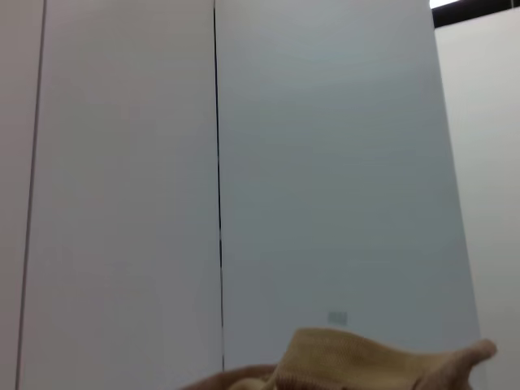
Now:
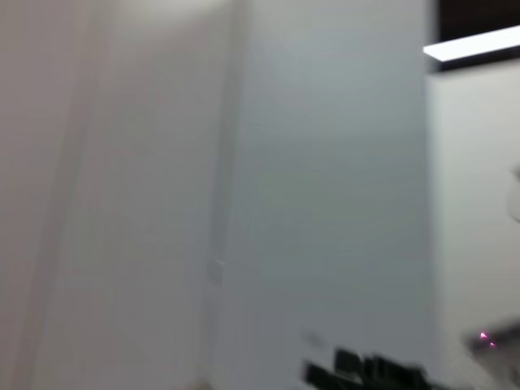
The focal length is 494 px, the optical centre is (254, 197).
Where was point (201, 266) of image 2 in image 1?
[168, 232]
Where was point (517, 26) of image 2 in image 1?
out of view
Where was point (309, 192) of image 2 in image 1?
[280, 144]
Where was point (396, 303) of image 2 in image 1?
[380, 253]
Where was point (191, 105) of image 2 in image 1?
[140, 54]
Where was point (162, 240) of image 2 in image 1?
[119, 206]
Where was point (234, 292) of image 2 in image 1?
[207, 257]
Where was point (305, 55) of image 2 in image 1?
out of view
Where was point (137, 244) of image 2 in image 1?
[89, 211]
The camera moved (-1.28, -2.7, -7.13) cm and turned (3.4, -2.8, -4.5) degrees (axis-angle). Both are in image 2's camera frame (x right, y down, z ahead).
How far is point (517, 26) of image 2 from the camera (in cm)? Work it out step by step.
In image 1: out of view, so can't triangulate
Estimated depth ≈ 166.0 cm
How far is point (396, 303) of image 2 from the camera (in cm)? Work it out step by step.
In image 1: (380, 253)
Lens distortion: small
With the camera's turn undone = (380, 253) rotated by (-3.4, 2.8, 4.5) degrees = (401, 295)
Disparity in y = 295 - 303 = -8 px, too small to triangulate
Estimated depth ≈ 82.6 cm
